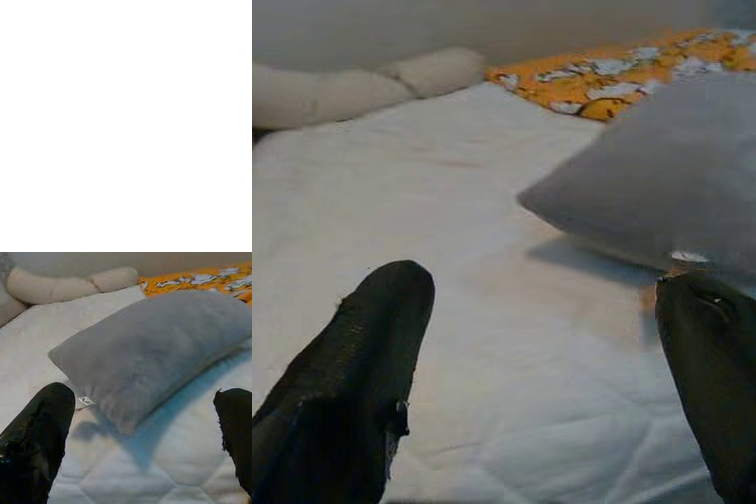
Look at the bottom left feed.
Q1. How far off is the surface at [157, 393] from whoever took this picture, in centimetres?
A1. The camera is 28 cm from the surface at [157, 393].

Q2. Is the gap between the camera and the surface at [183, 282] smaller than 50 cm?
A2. No

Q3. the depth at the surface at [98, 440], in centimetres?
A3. The surface at [98, 440] sits about 35 cm away.

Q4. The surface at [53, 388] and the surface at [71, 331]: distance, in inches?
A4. It comes to 29 in.

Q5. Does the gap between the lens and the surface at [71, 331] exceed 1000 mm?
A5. No

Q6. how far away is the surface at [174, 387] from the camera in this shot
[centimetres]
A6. Roughly 30 cm from the viewpoint.

